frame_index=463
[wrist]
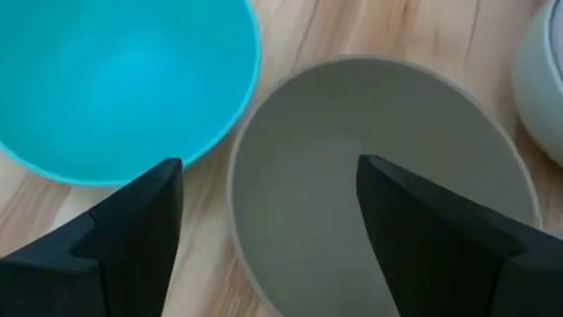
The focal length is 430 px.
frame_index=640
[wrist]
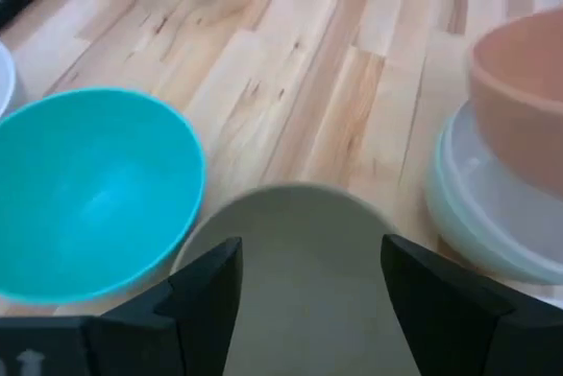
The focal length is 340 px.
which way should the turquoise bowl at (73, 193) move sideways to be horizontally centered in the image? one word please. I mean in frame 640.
Right
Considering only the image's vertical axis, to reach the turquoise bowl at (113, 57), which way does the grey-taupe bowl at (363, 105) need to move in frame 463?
Up
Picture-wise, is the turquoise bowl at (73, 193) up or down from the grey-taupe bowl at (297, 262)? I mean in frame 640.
Up
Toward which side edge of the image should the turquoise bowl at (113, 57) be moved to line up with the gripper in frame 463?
Right
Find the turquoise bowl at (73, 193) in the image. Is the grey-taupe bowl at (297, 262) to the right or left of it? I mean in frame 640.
Right
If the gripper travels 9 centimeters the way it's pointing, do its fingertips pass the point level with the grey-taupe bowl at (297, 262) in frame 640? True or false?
False
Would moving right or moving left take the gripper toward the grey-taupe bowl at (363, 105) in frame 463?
Right
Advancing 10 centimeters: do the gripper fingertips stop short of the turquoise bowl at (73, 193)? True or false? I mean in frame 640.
True
